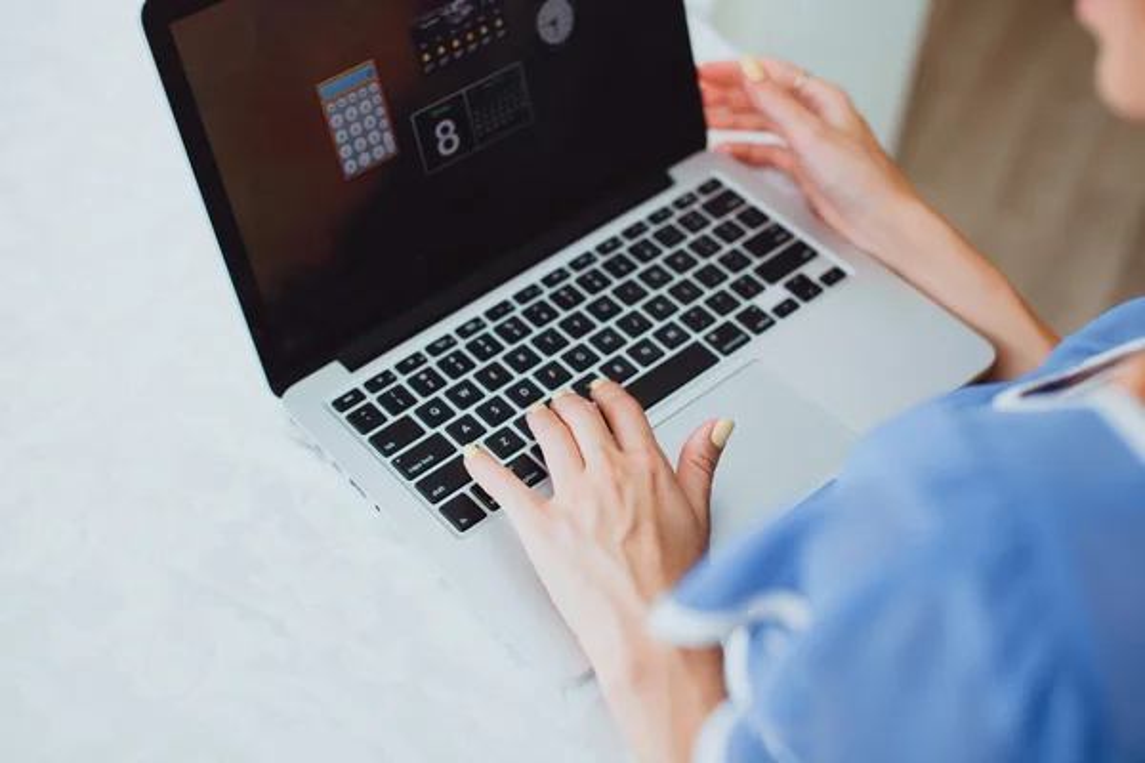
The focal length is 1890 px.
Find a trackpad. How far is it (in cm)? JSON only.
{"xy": [762, 447], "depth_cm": 98.8}
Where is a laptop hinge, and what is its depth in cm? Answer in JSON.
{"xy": [499, 271], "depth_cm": 105.0}
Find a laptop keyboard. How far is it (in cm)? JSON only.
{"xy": [586, 340], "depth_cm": 102.4}
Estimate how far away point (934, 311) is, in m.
1.06
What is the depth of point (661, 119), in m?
1.10
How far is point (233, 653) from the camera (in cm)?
91.3
